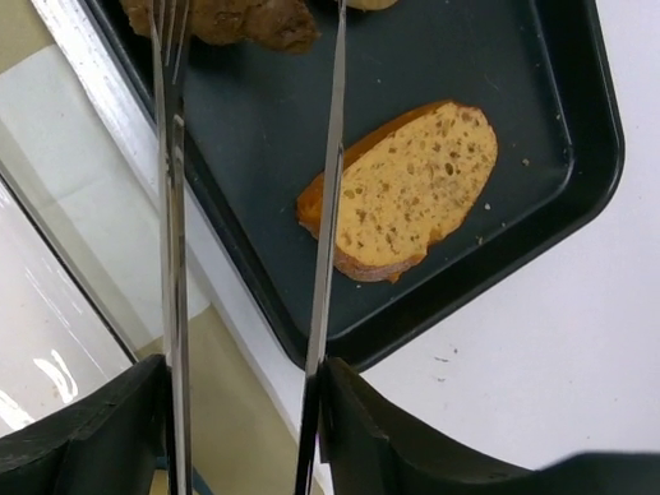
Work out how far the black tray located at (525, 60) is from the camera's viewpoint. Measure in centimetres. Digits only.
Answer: 29.0
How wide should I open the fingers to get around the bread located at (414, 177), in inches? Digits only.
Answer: 2.8
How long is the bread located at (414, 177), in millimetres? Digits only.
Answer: 108
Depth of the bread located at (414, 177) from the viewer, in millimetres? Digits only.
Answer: 265
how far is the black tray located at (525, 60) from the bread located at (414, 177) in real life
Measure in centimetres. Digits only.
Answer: 10.8
